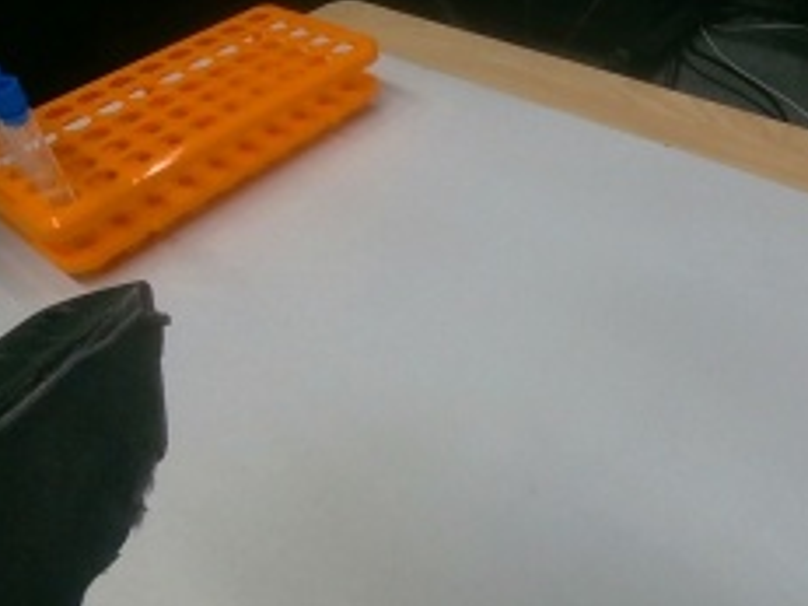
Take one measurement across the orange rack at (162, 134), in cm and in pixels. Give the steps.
Actual size ~ 24.1 cm
Edges: (3, 219), (372, 43)
Apparent size = sqrt((372 - 3)**2 + (219 - 43)**2) = 409 px
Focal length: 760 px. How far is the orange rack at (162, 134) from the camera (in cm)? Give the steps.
Distance = focal length * actual size / apparent size = 760 * 24.1 / 409 = 44.8 cm
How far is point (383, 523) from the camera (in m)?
0.29
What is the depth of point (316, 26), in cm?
52.3
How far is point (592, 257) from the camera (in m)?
0.40
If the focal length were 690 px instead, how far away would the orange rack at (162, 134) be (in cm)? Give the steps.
Distance = focal length * actual size / apparent size = 690 * 24.1 / 409 = 40.7 cm
